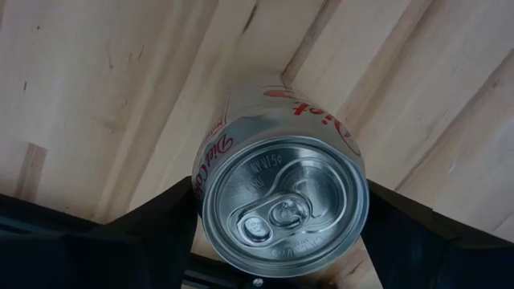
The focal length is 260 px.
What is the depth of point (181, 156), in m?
0.202
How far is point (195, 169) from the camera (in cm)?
9.2
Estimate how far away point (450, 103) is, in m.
0.207
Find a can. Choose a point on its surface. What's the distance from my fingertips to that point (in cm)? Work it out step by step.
Where the fingertips would meet: pixel (282, 192), depth ≈ 11.0 cm
Can: pixel (281, 185), depth ≈ 8.1 cm
Ahead = object depth - fingertip depth = 8.1 - 11.0 = -2.9 cm
Right of the fingertips ≈ -0.3 cm
Down from the fingertips ≈ -0.7 cm
Distance = √(ahead² + right² + down²) = √((-2.9)² + (-0.3)² + (-0.7)²) = 3.0 cm
